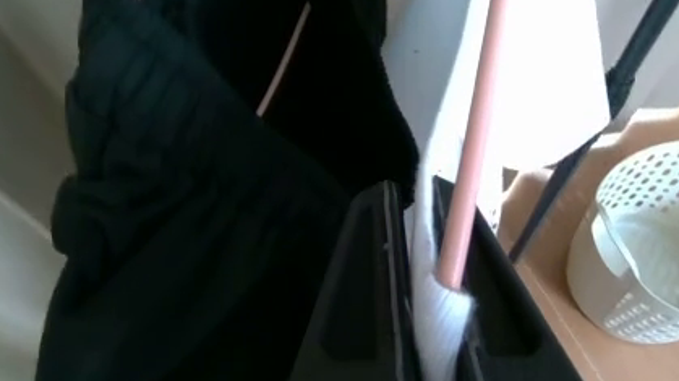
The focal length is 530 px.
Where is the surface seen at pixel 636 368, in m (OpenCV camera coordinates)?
(0.657, 0.394, 1.097)

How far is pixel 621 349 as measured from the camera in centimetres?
112.2

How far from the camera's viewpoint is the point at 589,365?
111.1 centimetres

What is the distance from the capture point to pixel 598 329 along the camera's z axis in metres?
1.151

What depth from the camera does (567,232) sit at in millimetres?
1282

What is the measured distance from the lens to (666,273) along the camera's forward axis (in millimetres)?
1144

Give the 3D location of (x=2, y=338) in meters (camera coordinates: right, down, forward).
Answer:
(-0.552, 0.244, 0.880)

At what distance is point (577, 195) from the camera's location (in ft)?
4.363

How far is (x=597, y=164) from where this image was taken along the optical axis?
4.495 feet

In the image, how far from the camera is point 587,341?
1141 mm

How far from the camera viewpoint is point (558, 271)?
1.234 metres
